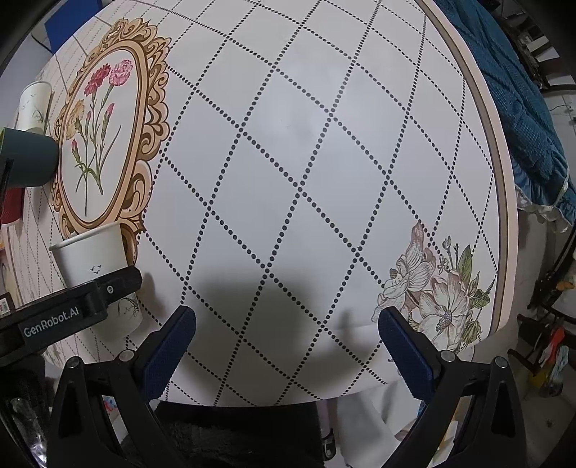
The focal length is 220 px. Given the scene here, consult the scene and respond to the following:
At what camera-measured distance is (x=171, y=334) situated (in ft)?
0.26

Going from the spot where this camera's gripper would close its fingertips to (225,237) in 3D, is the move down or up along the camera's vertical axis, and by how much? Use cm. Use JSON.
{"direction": "up", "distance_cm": 4.1}

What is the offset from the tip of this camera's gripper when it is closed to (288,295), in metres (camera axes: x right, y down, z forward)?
(0.000, -0.001, 0.021)

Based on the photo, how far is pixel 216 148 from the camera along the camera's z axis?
13.6cm

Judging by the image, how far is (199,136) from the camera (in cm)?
13.5

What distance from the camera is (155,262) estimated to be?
14.9cm

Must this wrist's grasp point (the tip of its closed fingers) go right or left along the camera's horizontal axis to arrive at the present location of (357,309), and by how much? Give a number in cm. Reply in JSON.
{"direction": "right", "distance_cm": 5.1}

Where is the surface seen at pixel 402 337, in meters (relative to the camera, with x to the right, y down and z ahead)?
(0.049, 0.040, 0.079)

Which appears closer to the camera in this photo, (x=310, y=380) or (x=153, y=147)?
(x=153, y=147)

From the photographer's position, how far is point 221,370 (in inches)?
6.38

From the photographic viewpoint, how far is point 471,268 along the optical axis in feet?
0.48

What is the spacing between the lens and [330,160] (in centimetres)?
13.7

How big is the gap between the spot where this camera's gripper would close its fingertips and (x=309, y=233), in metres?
0.05

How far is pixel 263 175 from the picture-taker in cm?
13.9

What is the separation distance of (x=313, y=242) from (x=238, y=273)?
0.06m

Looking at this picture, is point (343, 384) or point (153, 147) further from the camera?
point (343, 384)

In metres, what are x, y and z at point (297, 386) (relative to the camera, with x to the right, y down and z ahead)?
(0.009, 0.123, 0.163)

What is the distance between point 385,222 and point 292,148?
0.265 ft

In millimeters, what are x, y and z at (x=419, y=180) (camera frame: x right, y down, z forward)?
(98, -47, 137)

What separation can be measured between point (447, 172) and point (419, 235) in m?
0.06

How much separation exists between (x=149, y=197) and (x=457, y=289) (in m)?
0.27

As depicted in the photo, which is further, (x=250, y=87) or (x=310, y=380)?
(x=310, y=380)

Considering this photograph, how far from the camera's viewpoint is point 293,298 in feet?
0.49

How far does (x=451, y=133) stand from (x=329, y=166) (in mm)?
119

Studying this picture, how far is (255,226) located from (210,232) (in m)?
0.03
